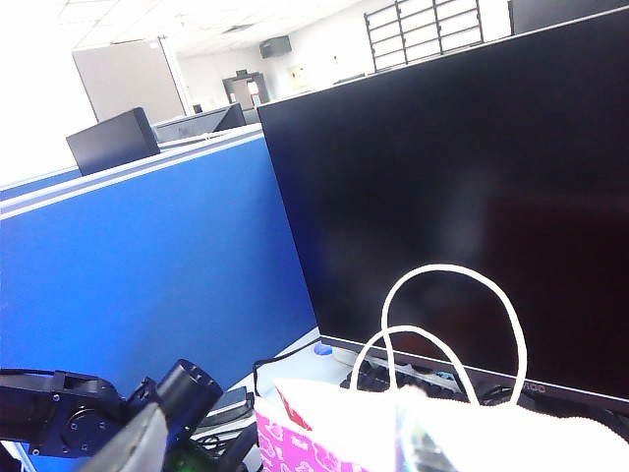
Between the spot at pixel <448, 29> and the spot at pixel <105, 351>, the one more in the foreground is the spot at pixel <105, 351>.
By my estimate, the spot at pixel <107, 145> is 1143 mm from the camera.
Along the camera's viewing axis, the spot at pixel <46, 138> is 2572 mm out.
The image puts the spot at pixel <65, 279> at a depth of 668 mm.
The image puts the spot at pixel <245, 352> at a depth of 887 mm.
